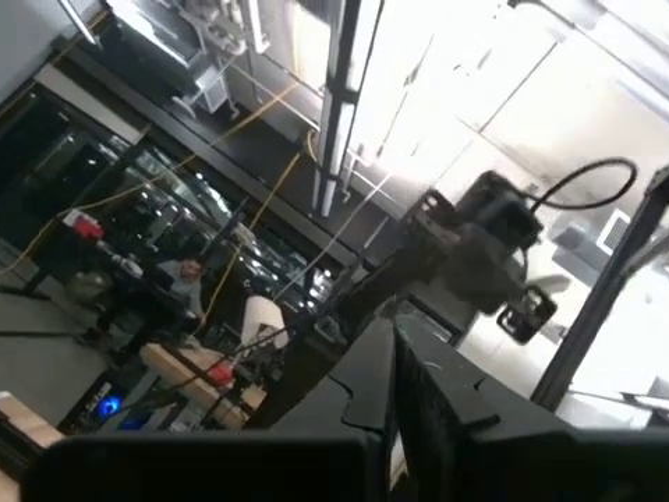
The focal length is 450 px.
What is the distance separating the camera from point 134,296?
4.134m

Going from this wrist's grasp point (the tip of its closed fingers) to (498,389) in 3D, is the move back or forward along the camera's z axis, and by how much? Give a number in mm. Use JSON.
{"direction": "back", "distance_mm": 42}

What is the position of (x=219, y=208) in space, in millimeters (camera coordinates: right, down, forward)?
(-1159, -429, 4631)

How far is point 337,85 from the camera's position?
2325 mm

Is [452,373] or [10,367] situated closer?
[452,373]

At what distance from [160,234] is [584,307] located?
4291 millimetres

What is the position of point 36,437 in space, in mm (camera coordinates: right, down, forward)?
(-490, 307, 755)

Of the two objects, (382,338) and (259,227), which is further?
(259,227)

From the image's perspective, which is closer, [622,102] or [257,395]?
[257,395]

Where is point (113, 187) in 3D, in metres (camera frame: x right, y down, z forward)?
(-2.199, -0.632, 4.585)

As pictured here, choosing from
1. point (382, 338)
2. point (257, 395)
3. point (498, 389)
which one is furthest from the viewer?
point (257, 395)

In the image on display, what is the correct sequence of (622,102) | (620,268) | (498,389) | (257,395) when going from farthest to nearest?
1. (622,102)
2. (257,395)
3. (620,268)
4. (498,389)

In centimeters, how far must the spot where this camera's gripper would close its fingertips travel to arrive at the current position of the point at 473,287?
32.8

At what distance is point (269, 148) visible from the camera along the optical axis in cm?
484.4

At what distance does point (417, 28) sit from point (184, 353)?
2.211 metres

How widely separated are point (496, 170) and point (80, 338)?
388.0 cm

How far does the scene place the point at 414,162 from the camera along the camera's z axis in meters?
4.039

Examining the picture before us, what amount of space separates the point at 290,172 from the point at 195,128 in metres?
1.084

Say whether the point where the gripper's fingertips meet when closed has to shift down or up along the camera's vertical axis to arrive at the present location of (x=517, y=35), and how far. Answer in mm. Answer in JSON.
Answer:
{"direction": "up", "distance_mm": 1179}

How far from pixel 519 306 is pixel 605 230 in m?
2.849

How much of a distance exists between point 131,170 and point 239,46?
1.670 m

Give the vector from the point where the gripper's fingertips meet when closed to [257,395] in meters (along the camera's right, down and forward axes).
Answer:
(-0.370, 0.647, 1.983)

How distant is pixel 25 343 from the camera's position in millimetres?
3328

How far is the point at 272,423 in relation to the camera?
0.712 meters

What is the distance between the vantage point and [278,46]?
151.34 inches

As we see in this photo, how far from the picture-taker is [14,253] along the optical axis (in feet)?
14.522

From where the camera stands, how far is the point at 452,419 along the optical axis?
0.062m
